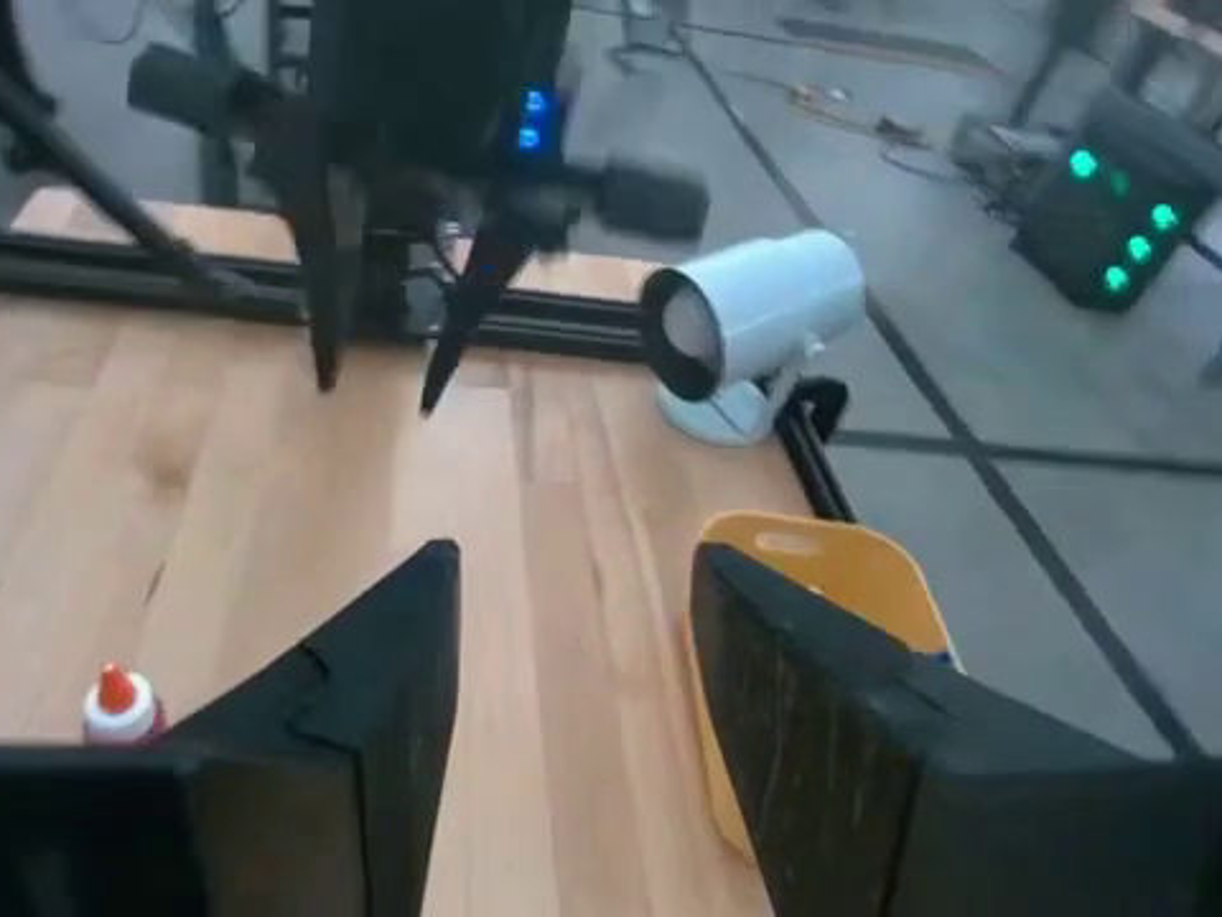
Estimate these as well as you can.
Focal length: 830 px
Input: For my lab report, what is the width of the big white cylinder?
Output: 3.9 in
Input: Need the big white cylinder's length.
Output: 7.0 in
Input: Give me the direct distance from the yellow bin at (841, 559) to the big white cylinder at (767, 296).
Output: 8.0 in
